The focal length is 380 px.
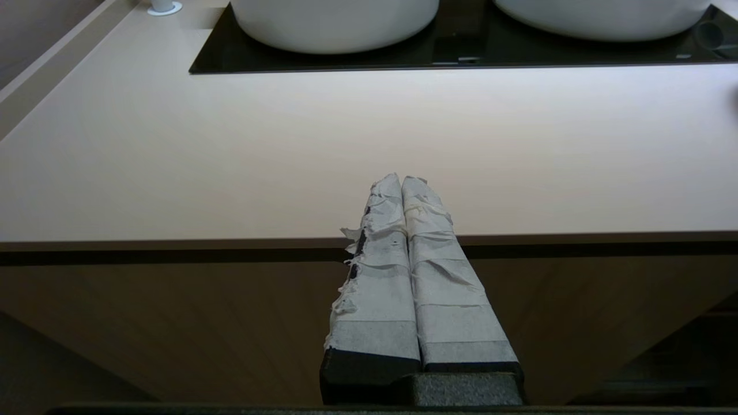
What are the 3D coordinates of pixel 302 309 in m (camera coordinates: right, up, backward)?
(-0.068, -0.101, -0.390)

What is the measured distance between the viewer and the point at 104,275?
34.1 centimetres

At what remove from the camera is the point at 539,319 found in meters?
0.440

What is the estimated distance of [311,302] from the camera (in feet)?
1.228

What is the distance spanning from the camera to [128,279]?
347mm

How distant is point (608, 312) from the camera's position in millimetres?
431

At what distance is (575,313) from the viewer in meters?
0.431

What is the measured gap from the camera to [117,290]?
0.365 metres

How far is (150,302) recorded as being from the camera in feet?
1.260

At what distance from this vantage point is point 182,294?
37.0cm
